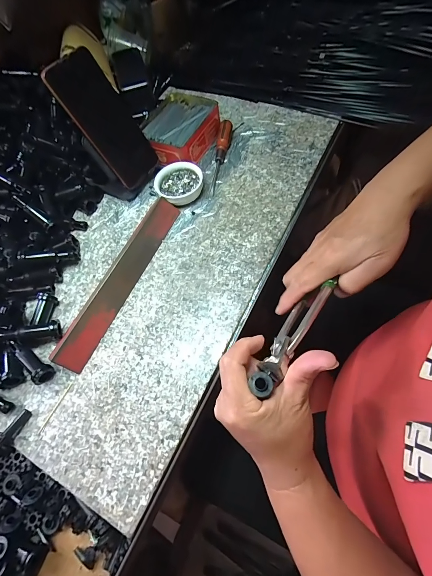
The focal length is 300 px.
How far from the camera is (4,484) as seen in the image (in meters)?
0.313

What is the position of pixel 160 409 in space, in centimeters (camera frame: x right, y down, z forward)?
(-6.0, 13.3, 32.2)

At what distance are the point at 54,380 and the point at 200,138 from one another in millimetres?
414

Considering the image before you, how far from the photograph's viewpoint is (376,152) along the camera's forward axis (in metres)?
0.944

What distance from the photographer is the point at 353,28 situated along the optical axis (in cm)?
49.8

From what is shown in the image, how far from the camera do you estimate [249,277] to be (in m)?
0.383

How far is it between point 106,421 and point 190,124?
0.456 metres

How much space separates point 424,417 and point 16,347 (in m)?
0.419

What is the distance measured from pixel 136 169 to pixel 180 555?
101.6 centimetres

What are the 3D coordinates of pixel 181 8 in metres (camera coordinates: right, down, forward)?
(-0.077, -0.632, 0.668)

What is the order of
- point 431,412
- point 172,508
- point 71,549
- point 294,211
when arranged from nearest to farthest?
point 431,412
point 71,549
point 294,211
point 172,508

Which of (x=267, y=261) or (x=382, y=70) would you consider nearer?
(x=267, y=261)

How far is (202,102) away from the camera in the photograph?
50.5 cm

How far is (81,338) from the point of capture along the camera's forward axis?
0.353 metres

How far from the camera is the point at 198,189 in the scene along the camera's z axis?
441 millimetres

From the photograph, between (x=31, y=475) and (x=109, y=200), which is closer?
(x=31, y=475)

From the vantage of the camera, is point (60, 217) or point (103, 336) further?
point (60, 217)

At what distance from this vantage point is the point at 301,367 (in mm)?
208

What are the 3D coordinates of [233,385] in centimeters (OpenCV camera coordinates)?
(1.3, 7.2, 21.8)

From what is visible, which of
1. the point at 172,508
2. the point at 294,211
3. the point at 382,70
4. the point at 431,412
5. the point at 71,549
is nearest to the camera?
the point at 431,412

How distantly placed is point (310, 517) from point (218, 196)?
39.7 cm

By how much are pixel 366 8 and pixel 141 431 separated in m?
0.717

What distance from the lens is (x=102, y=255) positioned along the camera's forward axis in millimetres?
434
